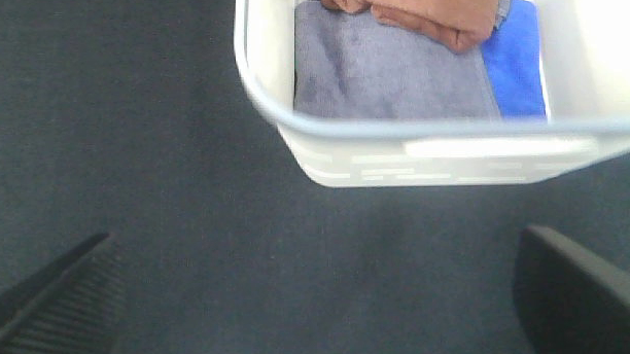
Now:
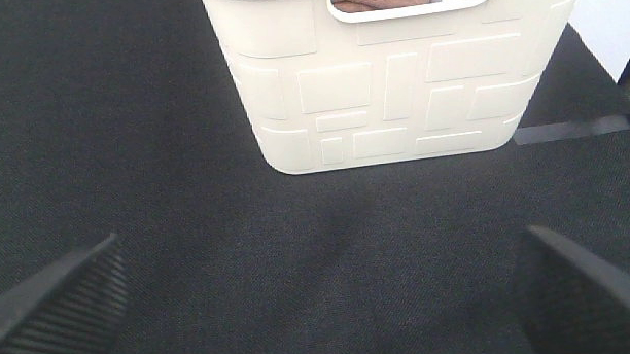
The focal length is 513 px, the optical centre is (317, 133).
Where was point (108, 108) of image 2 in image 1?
[139, 77]
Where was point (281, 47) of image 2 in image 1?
[341, 150]
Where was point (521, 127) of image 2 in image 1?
hidden
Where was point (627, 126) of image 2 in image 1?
out of view
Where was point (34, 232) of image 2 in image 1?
[78, 218]
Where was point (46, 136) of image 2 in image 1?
[78, 105]
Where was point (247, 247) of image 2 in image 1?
[281, 260]
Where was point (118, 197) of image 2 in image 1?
[157, 188]
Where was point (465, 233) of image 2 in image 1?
[488, 270]
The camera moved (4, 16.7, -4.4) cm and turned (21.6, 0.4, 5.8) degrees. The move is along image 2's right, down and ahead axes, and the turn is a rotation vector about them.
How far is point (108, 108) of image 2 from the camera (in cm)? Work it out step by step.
Match in image 1: (139, 77)
Lens distortion: small
Without the rotation = (139, 77) rotated by (-21.6, -0.4, -5.8) degrees = (133, 294)
Disparity in y = 294 - 108 = 186 px
Pixels from centre = 294 - 133 = 161 px
Depth = (focal length * move down - pixels from centre * move ahead) / disparity = (513 * 16.7 - 161 * (-4.4)) / 186 = (8567.1 - (-708.4)) / 186 = 9275.5 / 186 = 49.9 cm
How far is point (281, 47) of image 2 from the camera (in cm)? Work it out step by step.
Match in image 1: (341, 150)
Lens distortion: small
Without the rotation = (341, 150) rotated by (-21.6, -0.4, -5.8) degrees = (352, 353)
Disparity in y = 353 - 47 = 306 px
Pixels from centre = 353 - 133 = 220 px
Depth = (focal length * move down - pixels from centre * move ahead) / disparity = (513 * 16.7 - 220 * (-4.4)) / 306 = (8567.1 - (-968)) / 306 = 9535.1 / 306 = 31.2 cm
